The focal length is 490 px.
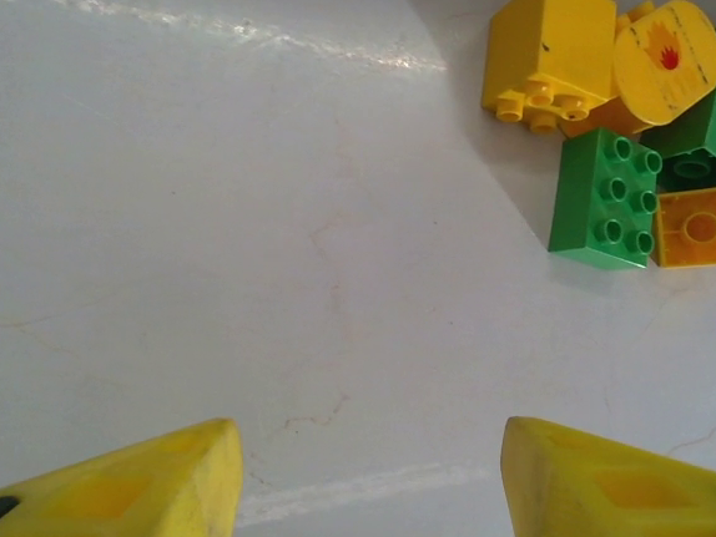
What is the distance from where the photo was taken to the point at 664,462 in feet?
0.232

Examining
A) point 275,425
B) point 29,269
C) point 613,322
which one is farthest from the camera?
point 613,322

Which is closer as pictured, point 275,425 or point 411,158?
point 275,425

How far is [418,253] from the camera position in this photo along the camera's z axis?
0.171 m

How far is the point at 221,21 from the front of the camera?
0.152 m

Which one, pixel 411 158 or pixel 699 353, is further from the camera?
pixel 699 353

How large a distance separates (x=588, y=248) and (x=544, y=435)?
0.112m

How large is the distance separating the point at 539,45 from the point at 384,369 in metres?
0.118

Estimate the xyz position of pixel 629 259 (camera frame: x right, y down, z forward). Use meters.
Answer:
(0.101, -0.003, 0.180)

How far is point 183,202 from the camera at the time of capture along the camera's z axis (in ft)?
0.475

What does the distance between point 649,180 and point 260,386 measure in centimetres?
16.2

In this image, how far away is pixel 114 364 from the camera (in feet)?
0.445

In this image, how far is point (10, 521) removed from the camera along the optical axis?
0.198ft

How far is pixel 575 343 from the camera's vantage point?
0.635 feet

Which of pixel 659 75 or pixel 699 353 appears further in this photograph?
pixel 699 353

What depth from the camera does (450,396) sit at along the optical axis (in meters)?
0.172

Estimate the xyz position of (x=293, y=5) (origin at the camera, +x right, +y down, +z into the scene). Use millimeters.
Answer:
(-21, -87, 161)

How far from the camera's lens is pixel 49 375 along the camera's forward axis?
13.0cm

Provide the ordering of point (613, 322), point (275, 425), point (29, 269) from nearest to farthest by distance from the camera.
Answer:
point (29, 269), point (275, 425), point (613, 322)

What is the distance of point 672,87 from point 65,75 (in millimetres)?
203

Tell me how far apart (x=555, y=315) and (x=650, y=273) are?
0.185 feet

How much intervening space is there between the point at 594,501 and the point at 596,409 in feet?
0.498

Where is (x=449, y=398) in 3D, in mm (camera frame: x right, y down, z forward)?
(32, 45, 172)
